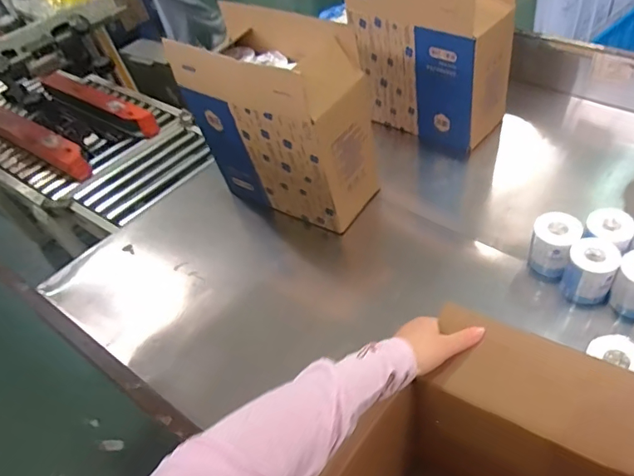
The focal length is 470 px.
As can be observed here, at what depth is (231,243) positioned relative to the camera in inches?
55.94

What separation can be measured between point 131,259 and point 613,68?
1498 millimetres

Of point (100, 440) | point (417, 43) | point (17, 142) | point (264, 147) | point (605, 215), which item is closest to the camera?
point (605, 215)

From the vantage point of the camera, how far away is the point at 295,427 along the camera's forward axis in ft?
1.35

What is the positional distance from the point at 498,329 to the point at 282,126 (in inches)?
28.33

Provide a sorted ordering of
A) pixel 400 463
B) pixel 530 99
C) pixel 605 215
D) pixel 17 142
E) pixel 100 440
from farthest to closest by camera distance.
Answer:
pixel 17 142, pixel 100 440, pixel 530 99, pixel 605 215, pixel 400 463

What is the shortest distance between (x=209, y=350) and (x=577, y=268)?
866mm

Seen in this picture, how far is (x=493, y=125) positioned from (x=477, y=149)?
0.310 feet

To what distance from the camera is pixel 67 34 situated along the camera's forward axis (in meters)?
1.99

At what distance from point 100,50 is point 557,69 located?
196.1 cm

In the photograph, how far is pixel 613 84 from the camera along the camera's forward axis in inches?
54.92

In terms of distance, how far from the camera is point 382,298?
133.3 centimetres

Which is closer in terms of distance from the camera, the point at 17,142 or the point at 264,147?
the point at 264,147

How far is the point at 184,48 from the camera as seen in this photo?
1.16 meters

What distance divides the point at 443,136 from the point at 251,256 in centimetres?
68.1

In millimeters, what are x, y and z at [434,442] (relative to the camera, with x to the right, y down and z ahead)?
(205, 356, 755)

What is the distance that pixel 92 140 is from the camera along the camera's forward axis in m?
2.29

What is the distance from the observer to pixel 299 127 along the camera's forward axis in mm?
1055

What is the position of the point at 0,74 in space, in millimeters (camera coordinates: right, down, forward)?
(-1020, -521, 1846)

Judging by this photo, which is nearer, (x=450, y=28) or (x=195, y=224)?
(x=450, y=28)

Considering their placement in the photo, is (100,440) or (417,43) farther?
(100,440)

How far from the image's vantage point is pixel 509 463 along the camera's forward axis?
69.8cm

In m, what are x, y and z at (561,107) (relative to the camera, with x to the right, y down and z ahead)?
(1.051, -0.557, 1.941)
